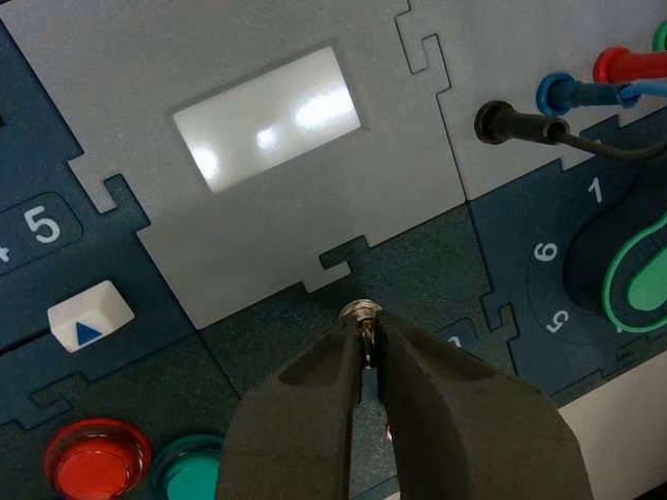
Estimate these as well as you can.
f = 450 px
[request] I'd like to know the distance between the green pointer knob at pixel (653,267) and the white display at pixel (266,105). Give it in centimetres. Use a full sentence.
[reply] The distance of the green pointer knob at pixel (653,267) from the white display at pixel (266,105) is about 14.1 cm.
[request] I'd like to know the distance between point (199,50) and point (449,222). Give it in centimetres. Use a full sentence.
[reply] The distance of point (199,50) from point (449,222) is about 9.3 cm.
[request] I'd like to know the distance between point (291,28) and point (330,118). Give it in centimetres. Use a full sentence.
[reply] The distance of point (291,28) from point (330,118) is about 2.6 cm.
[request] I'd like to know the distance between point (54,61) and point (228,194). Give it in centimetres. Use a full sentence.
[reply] The distance of point (54,61) from point (228,194) is about 5.4 cm.
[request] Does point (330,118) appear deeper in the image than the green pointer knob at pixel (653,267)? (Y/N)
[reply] N
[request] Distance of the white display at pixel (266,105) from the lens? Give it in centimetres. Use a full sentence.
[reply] In this image, the depth of the white display at pixel (266,105) is roughly 12.9 cm.
